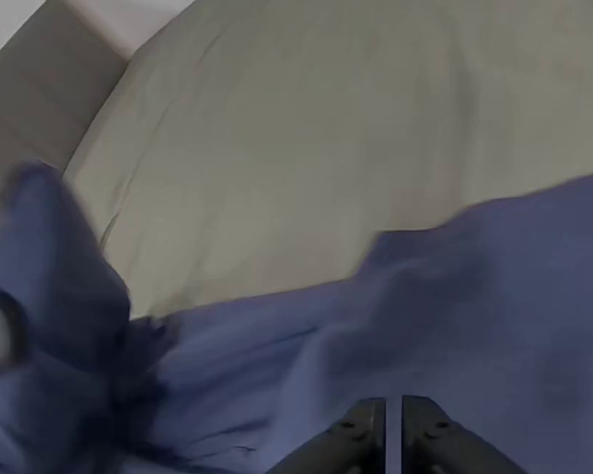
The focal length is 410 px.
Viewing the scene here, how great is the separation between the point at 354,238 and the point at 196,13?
932 mm

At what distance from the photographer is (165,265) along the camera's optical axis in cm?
38.8

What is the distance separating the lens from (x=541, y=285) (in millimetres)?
160

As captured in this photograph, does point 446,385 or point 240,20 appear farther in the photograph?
point 240,20

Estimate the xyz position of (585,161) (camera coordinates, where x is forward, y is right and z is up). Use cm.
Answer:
(17.8, 15.1, 4.1)

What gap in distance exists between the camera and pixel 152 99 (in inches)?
28.18

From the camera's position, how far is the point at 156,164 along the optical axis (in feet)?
1.73

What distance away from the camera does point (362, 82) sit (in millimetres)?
331

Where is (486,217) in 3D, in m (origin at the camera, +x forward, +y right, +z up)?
(0.196, 0.097, 0.010)

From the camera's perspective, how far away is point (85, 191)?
28.03 inches

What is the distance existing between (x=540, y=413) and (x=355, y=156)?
21.0 centimetres

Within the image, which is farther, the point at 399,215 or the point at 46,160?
the point at 46,160

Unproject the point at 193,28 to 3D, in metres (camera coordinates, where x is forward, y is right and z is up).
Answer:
(0.836, -0.246, 0.454)

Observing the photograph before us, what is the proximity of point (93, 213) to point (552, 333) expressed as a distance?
2.129 feet

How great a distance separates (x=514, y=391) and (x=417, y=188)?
13.5 centimetres

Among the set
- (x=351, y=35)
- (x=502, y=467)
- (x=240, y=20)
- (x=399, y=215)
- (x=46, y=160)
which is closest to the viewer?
(x=502, y=467)

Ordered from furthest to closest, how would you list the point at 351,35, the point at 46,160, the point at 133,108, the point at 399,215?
the point at 46,160 → the point at 133,108 → the point at 351,35 → the point at 399,215

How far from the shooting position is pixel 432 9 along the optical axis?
32.9cm

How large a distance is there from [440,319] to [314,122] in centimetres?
22.2

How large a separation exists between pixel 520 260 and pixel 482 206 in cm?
4.1

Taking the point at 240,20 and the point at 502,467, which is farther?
the point at 240,20

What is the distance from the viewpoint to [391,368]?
7.02 inches

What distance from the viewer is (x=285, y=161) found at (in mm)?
342
